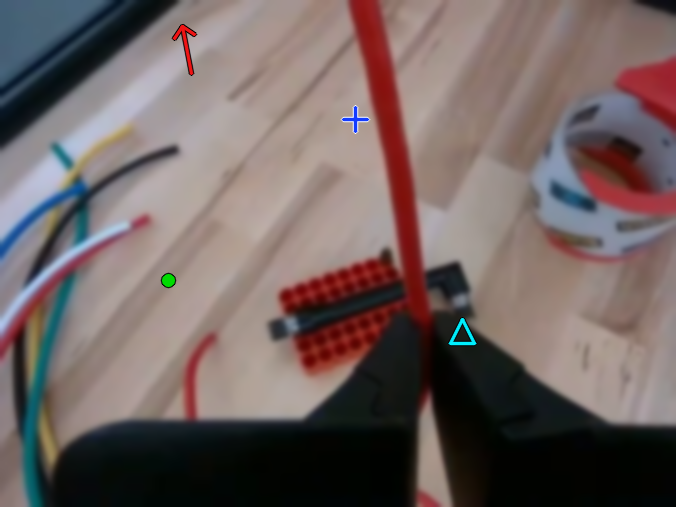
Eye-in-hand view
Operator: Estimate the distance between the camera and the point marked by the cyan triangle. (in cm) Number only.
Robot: 8.9
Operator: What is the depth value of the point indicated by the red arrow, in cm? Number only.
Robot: 36.4
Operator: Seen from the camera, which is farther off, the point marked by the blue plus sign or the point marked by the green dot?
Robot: point marked by the blue plus sign
